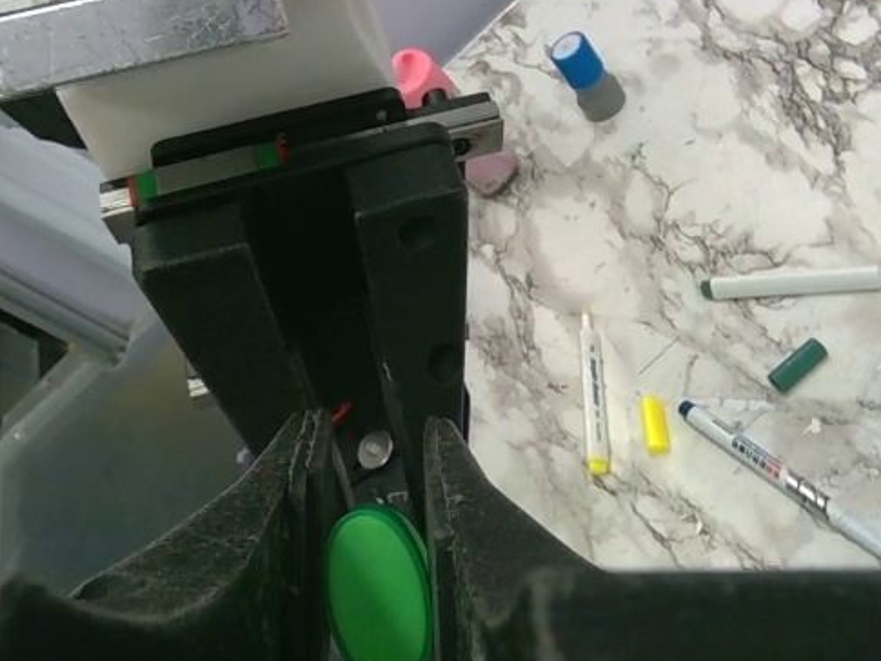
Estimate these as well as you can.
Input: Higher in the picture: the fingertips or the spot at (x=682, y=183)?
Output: The spot at (x=682, y=183)
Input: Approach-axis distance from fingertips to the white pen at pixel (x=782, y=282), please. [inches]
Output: Roughly 8.5 inches
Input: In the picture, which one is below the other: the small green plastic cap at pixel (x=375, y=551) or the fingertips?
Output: The small green plastic cap at pixel (x=375, y=551)
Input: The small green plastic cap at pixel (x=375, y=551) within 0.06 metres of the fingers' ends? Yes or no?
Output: Yes
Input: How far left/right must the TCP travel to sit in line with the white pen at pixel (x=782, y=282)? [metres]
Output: 0.210 metres to the right
